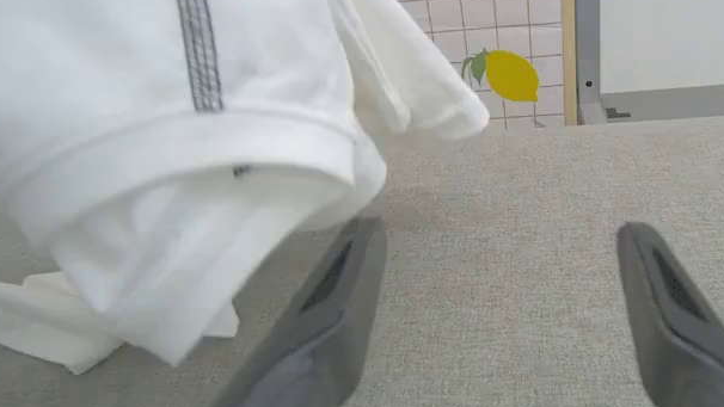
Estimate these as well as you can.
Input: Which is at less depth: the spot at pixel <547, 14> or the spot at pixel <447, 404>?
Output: The spot at pixel <447, 404>
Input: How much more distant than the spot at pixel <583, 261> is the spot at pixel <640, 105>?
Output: About 76.9 centimetres
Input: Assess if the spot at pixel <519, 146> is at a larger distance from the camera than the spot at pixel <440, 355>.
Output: Yep
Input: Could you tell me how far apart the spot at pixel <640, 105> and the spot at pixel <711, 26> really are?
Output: About 18.7 centimetres
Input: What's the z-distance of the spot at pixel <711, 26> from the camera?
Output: About 93.2 centimetres
